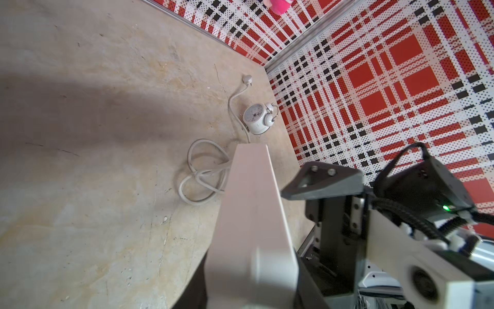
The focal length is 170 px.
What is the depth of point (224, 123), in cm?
49.0
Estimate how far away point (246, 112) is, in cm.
54.1
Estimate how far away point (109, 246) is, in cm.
23.0
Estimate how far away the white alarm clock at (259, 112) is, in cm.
52.9
